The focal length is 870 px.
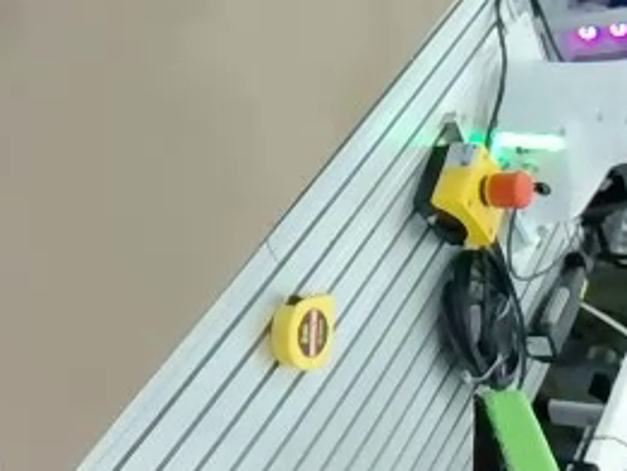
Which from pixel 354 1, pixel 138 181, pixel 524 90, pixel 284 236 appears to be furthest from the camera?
pixel 524 90

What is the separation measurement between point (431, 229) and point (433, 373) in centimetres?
15.1

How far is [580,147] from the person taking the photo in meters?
0.91

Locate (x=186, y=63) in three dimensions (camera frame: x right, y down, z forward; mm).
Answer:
(-63, -85, 425)

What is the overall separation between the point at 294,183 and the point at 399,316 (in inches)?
15.03

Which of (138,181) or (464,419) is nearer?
(138,181)

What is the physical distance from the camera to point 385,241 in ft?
2.71

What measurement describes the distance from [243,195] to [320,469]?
1.242 ft

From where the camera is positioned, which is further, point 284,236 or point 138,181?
point 284,236

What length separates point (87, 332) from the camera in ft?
1.26

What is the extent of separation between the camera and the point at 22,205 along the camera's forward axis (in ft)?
1.16

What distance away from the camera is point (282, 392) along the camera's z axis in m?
0.71

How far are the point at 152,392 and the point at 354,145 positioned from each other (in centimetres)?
30.1

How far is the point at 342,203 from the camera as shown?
76.9cm

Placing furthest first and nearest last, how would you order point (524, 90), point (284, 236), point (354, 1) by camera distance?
1. point (524, 90)
2. point (284, 236)
3. point (354, 1)

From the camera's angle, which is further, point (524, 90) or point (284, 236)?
point (524, 90)

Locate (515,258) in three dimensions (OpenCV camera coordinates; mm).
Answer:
(234, 28, 996)

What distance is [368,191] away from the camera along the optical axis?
80.0cm

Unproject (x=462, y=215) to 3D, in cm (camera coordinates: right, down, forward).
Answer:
(14.6, -1.9, 84.4)

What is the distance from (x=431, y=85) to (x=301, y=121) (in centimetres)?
41.5

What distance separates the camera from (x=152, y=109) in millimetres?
409

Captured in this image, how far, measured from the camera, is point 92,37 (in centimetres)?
37.7

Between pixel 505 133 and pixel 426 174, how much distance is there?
0.424ft
